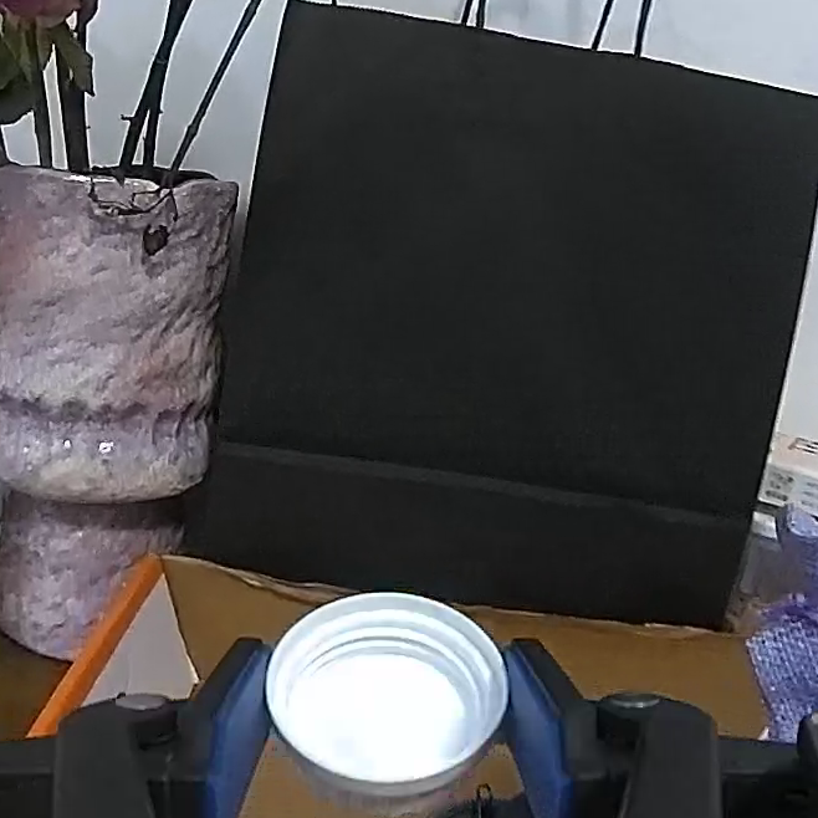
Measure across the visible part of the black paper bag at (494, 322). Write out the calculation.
Real size ≈ 25.0 cm
Edge pixels: (235, 277), (783, 374)
Size in pixels = √((783 - 235)² + (374 - 277)²) = 557 px
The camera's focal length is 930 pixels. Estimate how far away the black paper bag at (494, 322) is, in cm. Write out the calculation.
Depth = focal length · real size / size in pixels = 930 · 25.0 / 557 = 41.7 cm
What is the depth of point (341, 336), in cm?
40.4
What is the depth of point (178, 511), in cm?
44.0
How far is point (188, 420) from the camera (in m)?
0.42
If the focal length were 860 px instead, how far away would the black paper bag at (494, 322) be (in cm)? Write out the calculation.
Depth = focal length · real size / size in pixels = 860 · 25.0 / 557 = 38.6 cm
